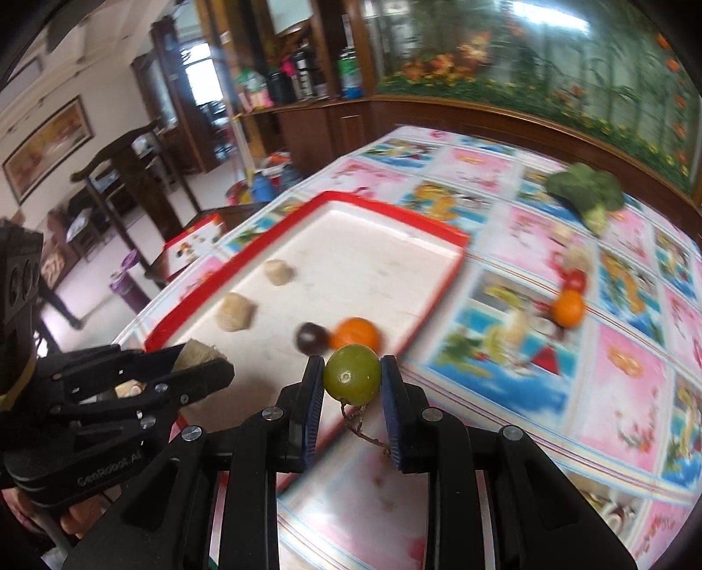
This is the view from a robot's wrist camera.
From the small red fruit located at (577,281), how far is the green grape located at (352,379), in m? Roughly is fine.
0.23 metres.
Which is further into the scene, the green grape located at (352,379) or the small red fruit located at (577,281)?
The small red fruit.
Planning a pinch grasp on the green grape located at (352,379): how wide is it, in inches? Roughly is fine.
1 inch.
